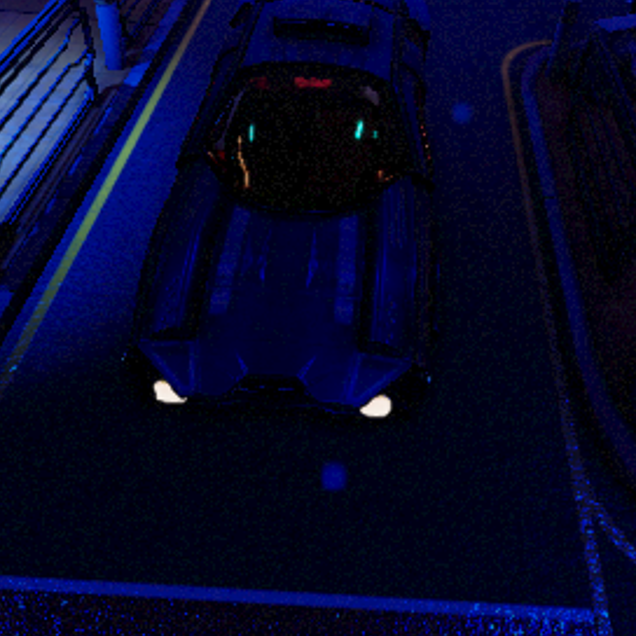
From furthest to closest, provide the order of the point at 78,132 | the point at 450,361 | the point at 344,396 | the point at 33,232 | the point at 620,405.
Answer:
the point at 78,132, the point at 33,232, the point at 450,361, the point at 620,405, the point at 344,396

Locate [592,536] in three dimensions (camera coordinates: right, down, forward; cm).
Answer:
(187, 146, 497)

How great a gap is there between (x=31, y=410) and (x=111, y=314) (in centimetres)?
103

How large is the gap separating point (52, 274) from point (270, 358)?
2.79m

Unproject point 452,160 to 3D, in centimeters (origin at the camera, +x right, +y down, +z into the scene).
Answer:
(152, -178, 811)

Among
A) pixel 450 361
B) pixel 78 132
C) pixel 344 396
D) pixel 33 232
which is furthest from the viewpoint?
pixel 78 132

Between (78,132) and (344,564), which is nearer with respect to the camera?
(344,564)

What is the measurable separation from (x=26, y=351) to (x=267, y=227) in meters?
2.23

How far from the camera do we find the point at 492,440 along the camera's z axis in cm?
552

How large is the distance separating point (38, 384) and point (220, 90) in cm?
265

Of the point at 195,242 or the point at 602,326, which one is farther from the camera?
the point at 602,326

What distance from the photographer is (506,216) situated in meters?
7.41

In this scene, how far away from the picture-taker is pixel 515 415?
5678 millimetres

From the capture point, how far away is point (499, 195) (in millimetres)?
7662

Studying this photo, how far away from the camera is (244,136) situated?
565cm

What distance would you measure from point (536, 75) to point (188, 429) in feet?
21.2

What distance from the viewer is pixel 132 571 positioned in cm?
487

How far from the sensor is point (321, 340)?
16.0 ft

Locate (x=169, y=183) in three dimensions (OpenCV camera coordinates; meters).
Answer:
(-1.45, -1.38, 7.70)

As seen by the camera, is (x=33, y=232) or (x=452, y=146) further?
(x=452, y=146)

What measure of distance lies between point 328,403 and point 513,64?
6933mm

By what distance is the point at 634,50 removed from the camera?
849 centimetres

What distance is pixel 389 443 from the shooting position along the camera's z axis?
5.51 metres
